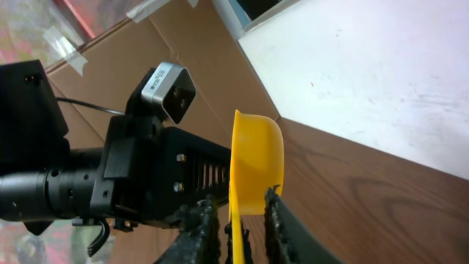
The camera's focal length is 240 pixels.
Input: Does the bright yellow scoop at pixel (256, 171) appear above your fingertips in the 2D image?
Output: Yes.
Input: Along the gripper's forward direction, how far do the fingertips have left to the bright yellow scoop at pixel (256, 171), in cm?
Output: I'd say 3.7 cm.
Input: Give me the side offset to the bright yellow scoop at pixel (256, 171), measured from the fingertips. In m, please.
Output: 0.013 m right, roughly.
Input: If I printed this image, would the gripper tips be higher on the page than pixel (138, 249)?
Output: Yes.
